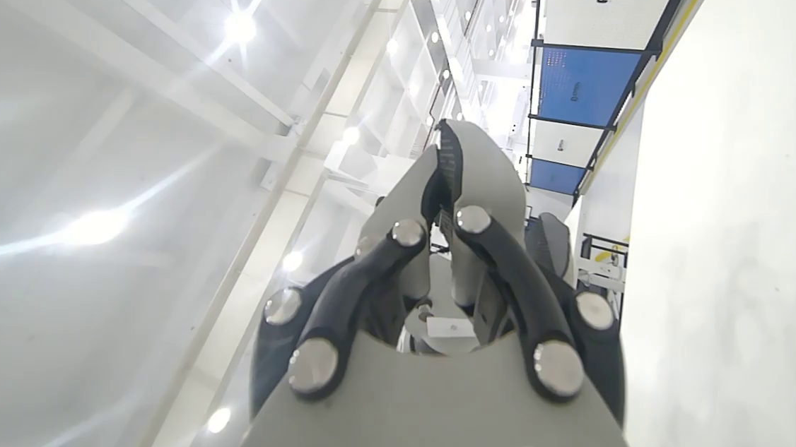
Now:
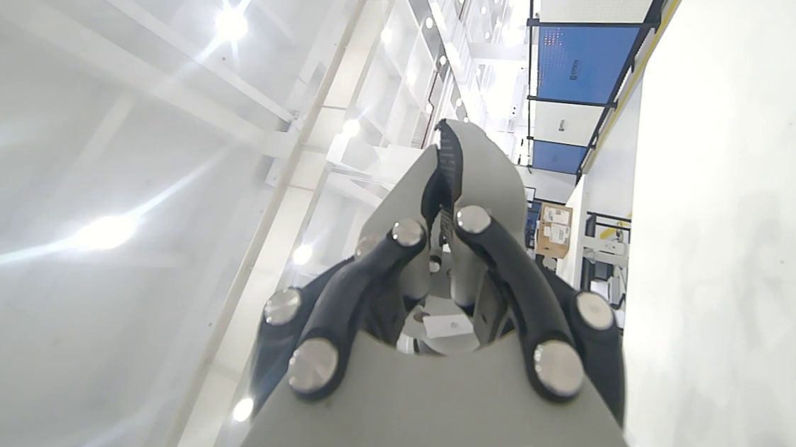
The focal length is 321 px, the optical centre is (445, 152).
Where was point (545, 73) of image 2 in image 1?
[547, 93]
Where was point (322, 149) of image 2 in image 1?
[320, 155]
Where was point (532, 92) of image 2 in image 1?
[533, 110]
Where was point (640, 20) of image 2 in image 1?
[641, 47]
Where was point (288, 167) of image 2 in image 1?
[286, 171]
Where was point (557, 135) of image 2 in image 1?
[556, 154]
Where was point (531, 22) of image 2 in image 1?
[535, 43]
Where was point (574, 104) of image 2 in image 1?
[574, 125]
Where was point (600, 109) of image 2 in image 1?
[599, 131]
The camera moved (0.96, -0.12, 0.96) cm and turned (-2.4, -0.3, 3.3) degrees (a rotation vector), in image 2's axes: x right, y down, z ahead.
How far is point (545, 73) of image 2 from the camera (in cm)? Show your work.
In image 1: (547, 93)
Lens distortion: small
With the camera's turn undone = (547, 93) rotated by (2.4, 0.3, -3.3) degrees = (546, 73)
Disparity in x = 546 - 545 = 1 px, too small to triangulate
Estimated depth ~ 354.1 cm
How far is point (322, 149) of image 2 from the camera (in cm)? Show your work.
In image 1: (320, 155)
Lens distortion: small
With the camera's turn undone = (320, 155) rotated by (2.4, 0.3, -3.3) degrees = (322, 149)
Disparity in x = 322 - 322 = 0 px, too small to triangulate
Estimated depth ~ 659.3 cm
